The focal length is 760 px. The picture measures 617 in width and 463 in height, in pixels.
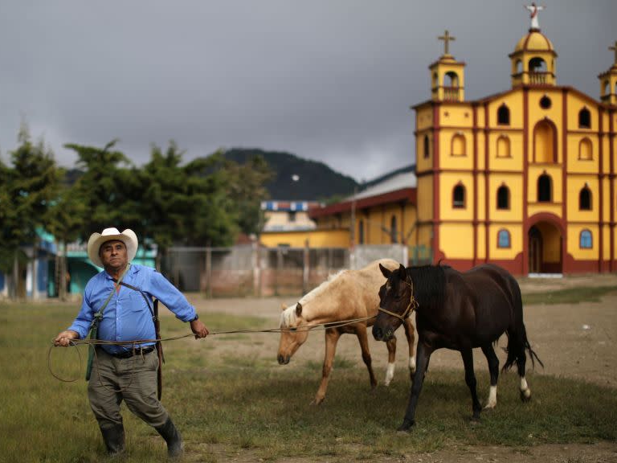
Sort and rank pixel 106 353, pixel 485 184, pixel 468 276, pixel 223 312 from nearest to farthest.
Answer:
pixel 106 353
pixel 468 276
pixel 223 312
pixel 485 184

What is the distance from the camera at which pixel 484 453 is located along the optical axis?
7.39 m

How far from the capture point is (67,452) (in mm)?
7085

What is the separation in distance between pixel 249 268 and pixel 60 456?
96.9 feet

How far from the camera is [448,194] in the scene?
44.2 m

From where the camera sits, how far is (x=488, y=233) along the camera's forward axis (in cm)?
4442

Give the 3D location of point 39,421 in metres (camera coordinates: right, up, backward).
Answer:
(-2.98, -2.11, -8.45)

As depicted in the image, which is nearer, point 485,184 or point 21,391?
point 21,391

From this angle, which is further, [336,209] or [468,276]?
[336,209]

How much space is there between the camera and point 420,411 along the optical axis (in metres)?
9.14

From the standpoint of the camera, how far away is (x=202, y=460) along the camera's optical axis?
7231 mm

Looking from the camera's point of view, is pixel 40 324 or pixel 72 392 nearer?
pixel 72 392

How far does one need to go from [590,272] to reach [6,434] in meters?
42.9

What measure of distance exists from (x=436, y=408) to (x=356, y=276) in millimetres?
2452

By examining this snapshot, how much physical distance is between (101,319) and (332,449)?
102 inches

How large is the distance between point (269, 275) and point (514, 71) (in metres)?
21.3

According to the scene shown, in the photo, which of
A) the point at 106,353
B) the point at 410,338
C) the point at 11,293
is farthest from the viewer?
the point at 11,293

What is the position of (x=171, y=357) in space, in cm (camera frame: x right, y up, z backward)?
(-272, -249, -1514)

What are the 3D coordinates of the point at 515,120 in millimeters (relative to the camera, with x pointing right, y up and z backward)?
(12163, 6495, -45028)

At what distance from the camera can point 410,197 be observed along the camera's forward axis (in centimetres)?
4689

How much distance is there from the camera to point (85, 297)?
268 inches

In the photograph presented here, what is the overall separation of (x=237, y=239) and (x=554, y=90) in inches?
1206

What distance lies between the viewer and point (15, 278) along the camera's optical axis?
118ft
